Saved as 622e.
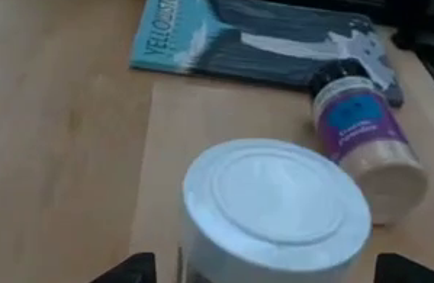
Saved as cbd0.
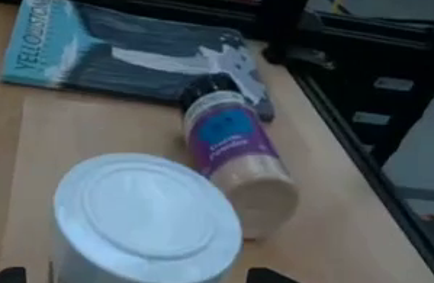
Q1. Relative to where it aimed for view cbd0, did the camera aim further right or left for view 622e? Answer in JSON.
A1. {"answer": "left"}

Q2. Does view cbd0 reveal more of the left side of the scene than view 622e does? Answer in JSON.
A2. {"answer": "no"}

